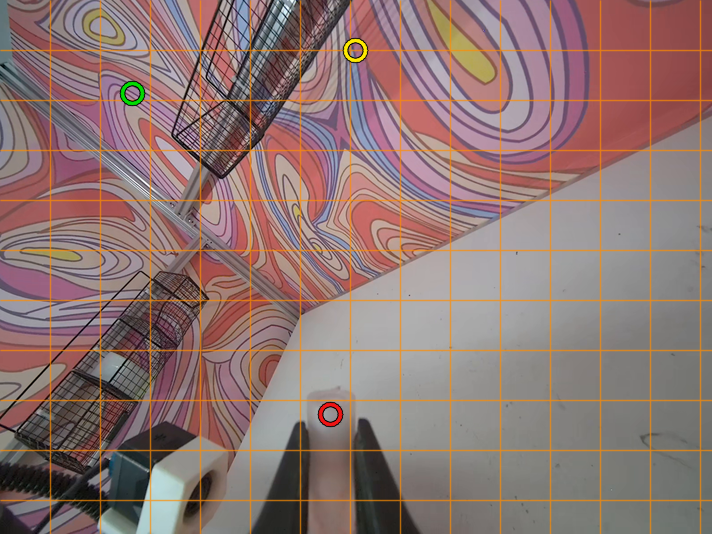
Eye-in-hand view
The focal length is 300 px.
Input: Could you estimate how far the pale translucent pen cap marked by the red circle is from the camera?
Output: 87 millimetres
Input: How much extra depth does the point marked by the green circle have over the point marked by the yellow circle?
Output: 161 millimetres
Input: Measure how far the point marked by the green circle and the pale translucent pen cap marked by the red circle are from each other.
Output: 839 millimetres
